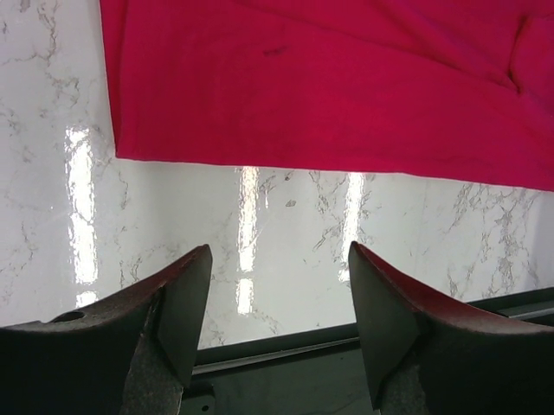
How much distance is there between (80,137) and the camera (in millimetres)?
247

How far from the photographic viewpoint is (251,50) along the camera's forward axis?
0.907 feet

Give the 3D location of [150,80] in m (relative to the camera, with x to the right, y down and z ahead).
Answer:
(-0.098, -0.096, 0.251)

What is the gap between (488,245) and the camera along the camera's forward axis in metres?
0.448

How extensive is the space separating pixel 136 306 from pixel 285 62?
0.260 metres

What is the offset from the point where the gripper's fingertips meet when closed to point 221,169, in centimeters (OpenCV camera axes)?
(-5.0, -5.2, 14.2)

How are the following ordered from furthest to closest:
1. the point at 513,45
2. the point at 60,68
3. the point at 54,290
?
1. the point at 513,45
2. the point at 54,290
3. the point at 60,68

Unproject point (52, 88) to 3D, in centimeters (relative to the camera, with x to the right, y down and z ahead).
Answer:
(-16.1, -8.4, 23.4)

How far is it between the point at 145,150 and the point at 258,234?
122 mm

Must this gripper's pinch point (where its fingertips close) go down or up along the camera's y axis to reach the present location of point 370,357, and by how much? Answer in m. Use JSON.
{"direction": "down", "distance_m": 0.031}

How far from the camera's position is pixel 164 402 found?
3.55 inches

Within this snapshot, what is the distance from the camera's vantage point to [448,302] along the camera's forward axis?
8.3cm

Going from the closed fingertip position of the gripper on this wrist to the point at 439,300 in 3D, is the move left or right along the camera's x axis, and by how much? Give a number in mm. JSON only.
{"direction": "right", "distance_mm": 41}

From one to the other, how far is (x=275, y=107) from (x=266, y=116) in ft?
0.038

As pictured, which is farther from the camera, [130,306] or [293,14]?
[293,14]

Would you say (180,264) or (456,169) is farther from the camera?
(456,169)

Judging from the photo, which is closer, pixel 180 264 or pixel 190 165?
pixel 180 264

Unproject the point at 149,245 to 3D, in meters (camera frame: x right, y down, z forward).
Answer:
(-0.110, 0.031, 0.281)

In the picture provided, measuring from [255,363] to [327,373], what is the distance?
0.297 feet

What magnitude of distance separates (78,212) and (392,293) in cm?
24.9

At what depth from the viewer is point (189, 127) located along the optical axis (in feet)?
0.883

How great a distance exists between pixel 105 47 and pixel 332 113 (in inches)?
7.54

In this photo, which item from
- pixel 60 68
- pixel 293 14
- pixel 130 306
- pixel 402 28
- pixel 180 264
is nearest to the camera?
pixel 130 306

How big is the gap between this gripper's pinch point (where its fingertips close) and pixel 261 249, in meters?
0.174

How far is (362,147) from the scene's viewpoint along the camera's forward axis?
33.6 cm

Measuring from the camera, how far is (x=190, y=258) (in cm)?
12.1

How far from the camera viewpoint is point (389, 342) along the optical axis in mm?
92
